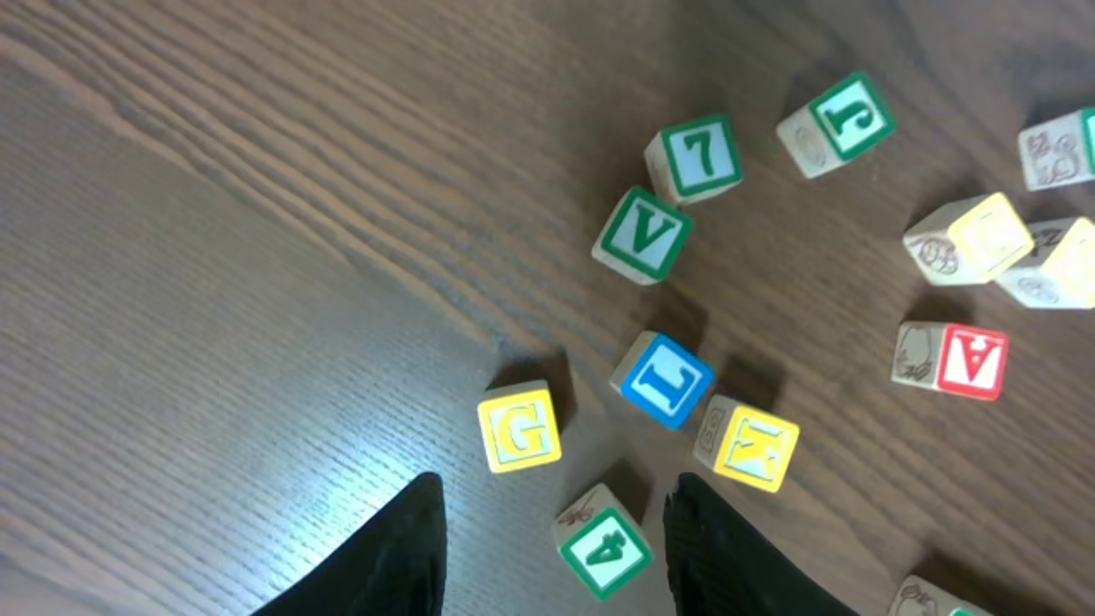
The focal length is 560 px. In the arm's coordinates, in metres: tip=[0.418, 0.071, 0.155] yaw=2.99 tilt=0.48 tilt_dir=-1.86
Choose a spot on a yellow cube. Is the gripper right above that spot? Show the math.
Yellow cube: at (519, 426)
Spot straight below the gripper: (524, 398)
Gap right in the image ≈ -0.001 m
Gap up in the image ≈ -0.011 m
Image right, in the arm's axes = (cos(yaw), sin(yaw)) = (cos(2.99), sin(2.99)) = (-0.989, 0.151)
Image up, in the arm's axes = (-sin(yaw), cos(yaw)) = (-0.151, -0.989)
Move = gap right × image right + gap up × image up = -0.001 × (-0.989, 0.151) + (-0.011) × (-0.151, -0.989) = (0.003, 0.011) m
Goal = tip + move = (0.418, 0.071) + (0.003, 0.011) = (0.421, 0.082) m
Length of the move = √(0.003² + 0.011²) = 0.011 m
Lined up (within 0.02 m)? 0.011 < 0.02, so yes
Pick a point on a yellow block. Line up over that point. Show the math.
Yellow block: at (762, 435)
Spot straight below the gripper: (524, 398)
Gap right in the image ≈ 0.099 m
Gap up in the image ≈ -0.015 m
Image right, in the arm's axes = (cos(yaw), sin(yaw)) = (cos(2.99), sin(2.99)) = (-0.989, 0.151)
Image up, in the arm's axes = (-sin(yaw), cos(yaw)) = (-0.151, -0.989)
Move = gap right × image right + gap up × image up = 0.099 × (-0.989, 0.151) + (-0.015) × (-0.151, -0.989) = (-0.096, 0.030) m
Goal = tip + move = (0.418, 0.071) + (-0.096, 0.030) = (0.322, 0.101) m
Length of the move = √((-0.096)² + 0.030²) = 0.101 m
Lined up to begin with (within 0.02 m)? 0.101 ≥ 0.02, so no
